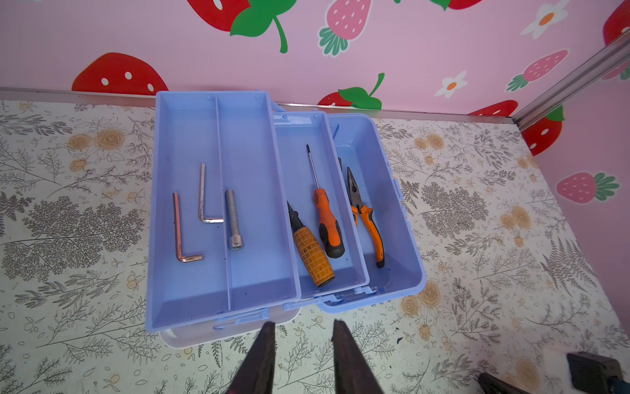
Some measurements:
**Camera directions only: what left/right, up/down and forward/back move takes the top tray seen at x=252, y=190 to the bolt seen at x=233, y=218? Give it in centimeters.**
1.3 centimetres to the left; 2.8 centimetres down; 2.3 centimetres back

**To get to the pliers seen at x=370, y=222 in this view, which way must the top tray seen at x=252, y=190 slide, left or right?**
Right

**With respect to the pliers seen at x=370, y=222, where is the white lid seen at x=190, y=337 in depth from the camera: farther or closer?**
Closer

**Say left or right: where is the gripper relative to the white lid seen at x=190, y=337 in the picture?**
Right

